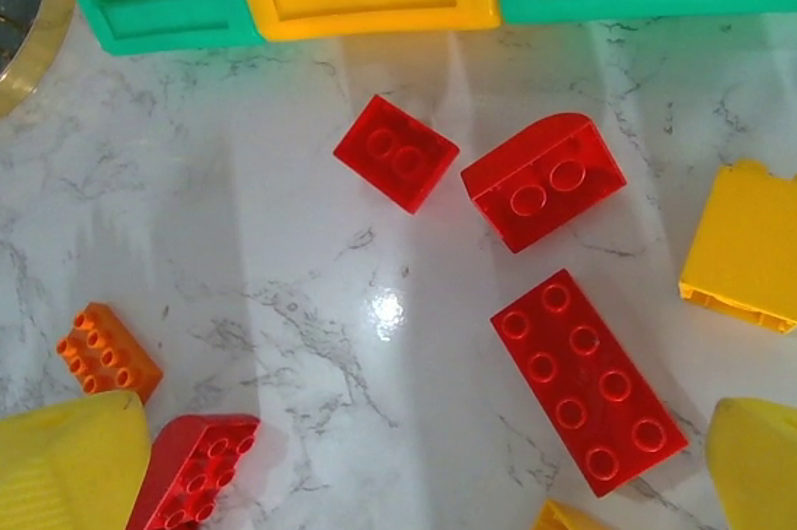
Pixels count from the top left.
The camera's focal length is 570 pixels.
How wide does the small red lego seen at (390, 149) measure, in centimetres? Approximately 3.1cm
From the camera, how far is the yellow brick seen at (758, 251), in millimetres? Approximately 158mm
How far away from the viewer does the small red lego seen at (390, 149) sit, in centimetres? Approximately 23.3cm
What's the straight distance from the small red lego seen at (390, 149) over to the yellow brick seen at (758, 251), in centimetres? Approximately 13.6cm
